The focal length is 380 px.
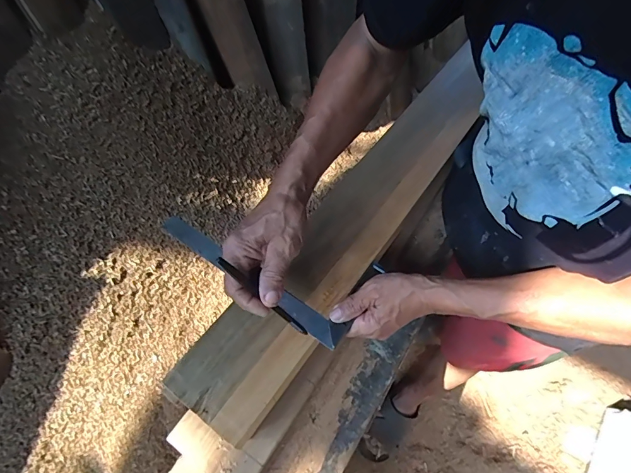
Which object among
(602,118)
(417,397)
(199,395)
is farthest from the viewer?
(417,397)

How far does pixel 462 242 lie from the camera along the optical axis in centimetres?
59.9

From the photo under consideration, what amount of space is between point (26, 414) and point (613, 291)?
984mm

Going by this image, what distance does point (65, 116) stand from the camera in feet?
2.359

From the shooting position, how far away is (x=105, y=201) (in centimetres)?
75.6

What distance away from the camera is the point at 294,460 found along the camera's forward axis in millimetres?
475

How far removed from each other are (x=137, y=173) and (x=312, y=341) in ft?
1.852

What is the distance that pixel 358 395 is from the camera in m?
0.511

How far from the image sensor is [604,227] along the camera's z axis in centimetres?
28.5

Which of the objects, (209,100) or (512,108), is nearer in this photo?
(512,108)

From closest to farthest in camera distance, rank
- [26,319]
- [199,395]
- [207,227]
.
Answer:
[199,395] < [26,319] < [207,227]

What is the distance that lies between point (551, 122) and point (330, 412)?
41.9 centimetres

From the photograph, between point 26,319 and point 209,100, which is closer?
point 26,319

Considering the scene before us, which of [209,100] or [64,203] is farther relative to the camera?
[209,100]

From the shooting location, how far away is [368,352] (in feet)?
1.787

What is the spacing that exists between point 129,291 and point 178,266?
11.2cm

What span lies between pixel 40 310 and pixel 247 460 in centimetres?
53.9

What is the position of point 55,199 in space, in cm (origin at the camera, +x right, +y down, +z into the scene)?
(-49.2, -7.0, 71.4)

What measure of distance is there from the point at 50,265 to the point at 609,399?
1467 millimetres

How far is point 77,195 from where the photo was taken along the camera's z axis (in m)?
0.731

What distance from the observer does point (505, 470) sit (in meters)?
1.029

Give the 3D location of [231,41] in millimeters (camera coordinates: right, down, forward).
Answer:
(-232, -541, 1048)

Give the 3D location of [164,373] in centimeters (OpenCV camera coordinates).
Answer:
(-32.6, 29.5, 81.4)
